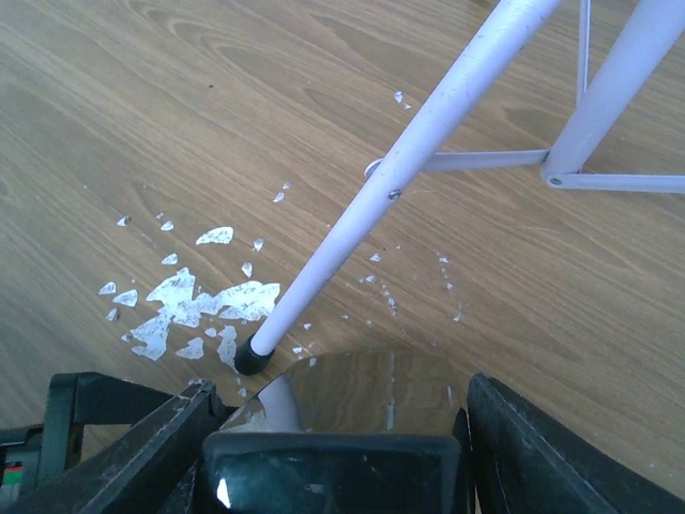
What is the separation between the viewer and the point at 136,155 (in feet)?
1.08

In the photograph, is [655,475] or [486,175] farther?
[486,175]

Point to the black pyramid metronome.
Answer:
[353,397]

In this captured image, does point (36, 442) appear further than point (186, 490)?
Yes

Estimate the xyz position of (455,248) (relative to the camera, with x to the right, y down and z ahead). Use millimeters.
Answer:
(73, -6, 277)

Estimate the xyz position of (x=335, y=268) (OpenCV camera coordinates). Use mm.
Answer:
(-4, 4, 183)

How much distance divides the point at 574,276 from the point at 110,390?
26.0 centimetres

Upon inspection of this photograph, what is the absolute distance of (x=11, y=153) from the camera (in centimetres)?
34.4

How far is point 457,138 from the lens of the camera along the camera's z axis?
12.19 inches

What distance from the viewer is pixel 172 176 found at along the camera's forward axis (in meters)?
0.32

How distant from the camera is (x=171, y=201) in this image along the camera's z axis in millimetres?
311

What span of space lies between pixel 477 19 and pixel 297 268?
266 mm

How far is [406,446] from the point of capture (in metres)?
0.06

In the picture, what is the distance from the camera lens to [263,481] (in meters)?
0.06

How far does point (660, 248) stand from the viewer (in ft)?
0.87

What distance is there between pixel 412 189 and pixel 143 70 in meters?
0.26

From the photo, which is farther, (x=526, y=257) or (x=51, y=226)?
(x=51, y=226)
